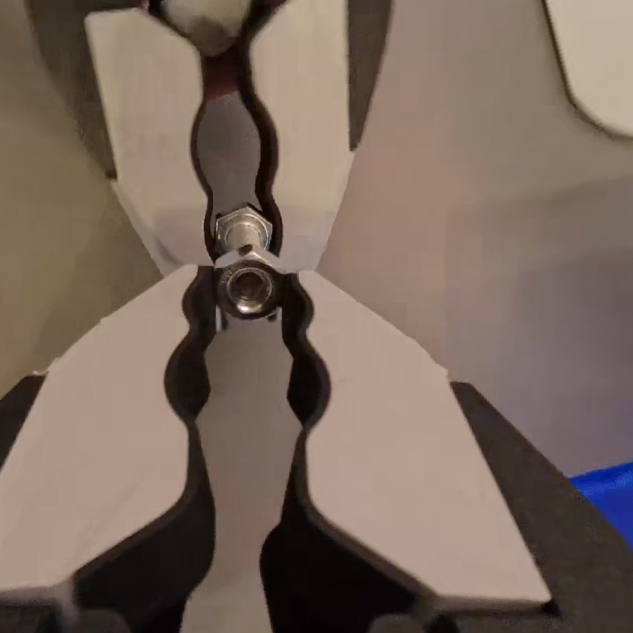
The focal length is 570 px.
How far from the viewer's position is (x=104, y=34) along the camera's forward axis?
0.451 feet

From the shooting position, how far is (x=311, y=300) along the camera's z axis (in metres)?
0.114

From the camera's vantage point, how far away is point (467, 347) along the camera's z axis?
247 millimetres

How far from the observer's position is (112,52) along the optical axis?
139mm

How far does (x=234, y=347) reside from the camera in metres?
0.231

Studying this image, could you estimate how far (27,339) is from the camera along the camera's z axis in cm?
21.9

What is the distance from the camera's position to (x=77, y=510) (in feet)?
0.220

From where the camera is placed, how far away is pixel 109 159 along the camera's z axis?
5.77 inches
